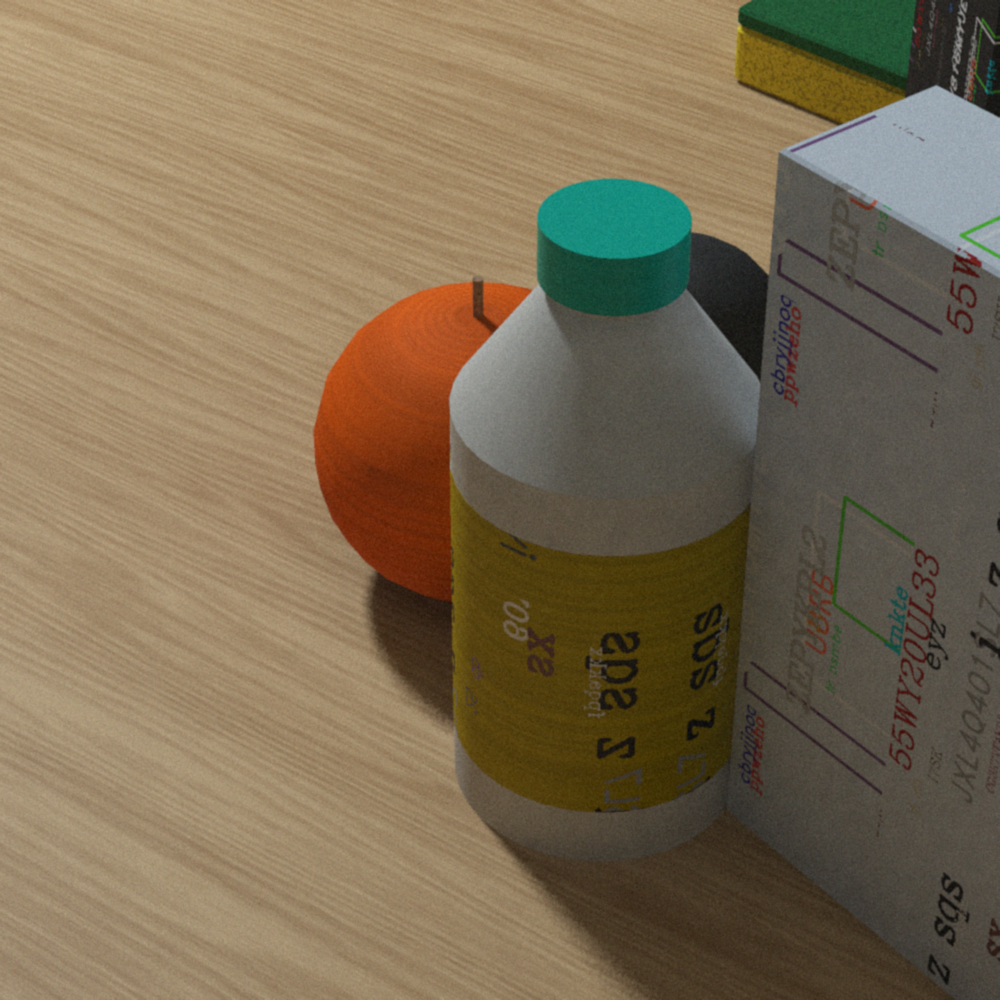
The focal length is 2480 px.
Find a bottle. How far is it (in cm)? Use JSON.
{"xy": [600, 539], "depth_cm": 48.8}
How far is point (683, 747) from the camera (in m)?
0.528
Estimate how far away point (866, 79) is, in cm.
78.8
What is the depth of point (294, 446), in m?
0.664
